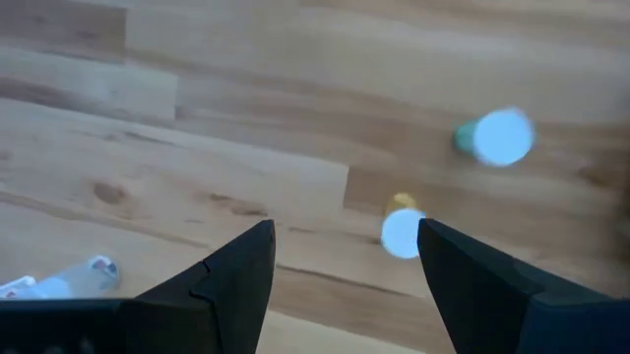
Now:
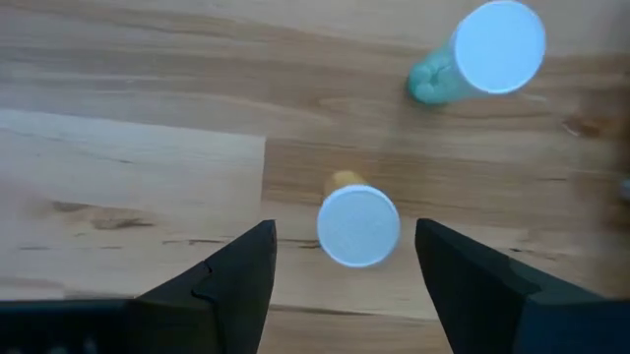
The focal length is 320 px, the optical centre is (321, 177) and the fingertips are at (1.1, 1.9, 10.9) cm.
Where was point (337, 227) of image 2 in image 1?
[395, 232]
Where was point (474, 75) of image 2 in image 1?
[487, 152]
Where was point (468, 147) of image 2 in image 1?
[498, 186]
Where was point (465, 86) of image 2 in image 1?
[482, 156]
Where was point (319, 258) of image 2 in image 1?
[379, 251]
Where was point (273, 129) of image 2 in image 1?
[355, 160]
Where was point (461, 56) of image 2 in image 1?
[478, 139]
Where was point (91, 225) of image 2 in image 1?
[230, 211]
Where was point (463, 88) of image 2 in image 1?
[482, 156]
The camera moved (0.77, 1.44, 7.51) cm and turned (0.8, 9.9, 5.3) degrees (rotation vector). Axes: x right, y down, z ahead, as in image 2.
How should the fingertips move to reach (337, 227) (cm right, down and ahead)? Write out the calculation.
In image 1: (395, 232)
Lens distortion: small
Corrected for the turn = (395, 232) rotated by (-0.8, -9.9, -5.3) degrees = (343, 231)
Parallax in x = 343 - 337 = 6 px, too small to triangulate
Estimated depth ~ 9.8 cm
Right of the camera = (x - centre x) * depth / focal length = (337 - 321) * 9.8 / 320 = 0.5 cm
Down from the camera = (y - centre y) * depth / focal length = (227 - 177) * 9.8 / 320 = 1.5 cm
Offset = (right, down, depth) - fingertips = (0.5, 1.5, 9.8) - (1.1, 1.9, 10.9) = (-0.6, -0.4, -1.1) cm
Between the fingers? yes
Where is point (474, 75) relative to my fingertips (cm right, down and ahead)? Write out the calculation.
In image 1: (487, 152)
Lens distortion: small
Corrected for the turn = (487, 152) rotated by (-0.8, -9.9, -5.3) degrees = (419, 146)
Parallax in y = 146 - 75 = 71 px
Pixels from centre = 146 - 177 = -31 px
Depth = (focal length * move down - pixels from centre * move ahead) / parallax = (320 * 1.44 - (-31) * 7.51) / 71 = (460.8 - (-232.81)) / 71 = 693.61 / 71 = 9.8 cm
Right of the camera = (x - centre x) * depth / focal length = (474 - 321) * 9.8 / 320 = 4.7 cm
Down from the camera = (y - centre y) * depth / focal length = (75 - 177) * 9.8 / 320 = -3.1 cm
Offset = (right, down, depth) - fingertips = (4.7, -3.1, 9.8) - (1.1, 1.9, 10.9) = (3.6, -5.0, -1.1) cm
Between the fingers? no
